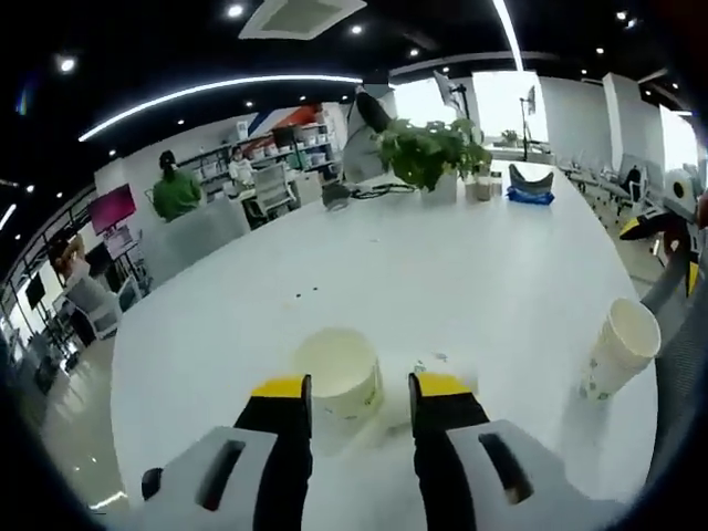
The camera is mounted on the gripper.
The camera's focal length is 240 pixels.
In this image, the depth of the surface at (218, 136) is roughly 391 centimetres.
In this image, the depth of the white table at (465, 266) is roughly 39 centimetres.
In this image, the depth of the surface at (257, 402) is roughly 8 centimetres.
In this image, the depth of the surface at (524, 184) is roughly 59 centimetres.
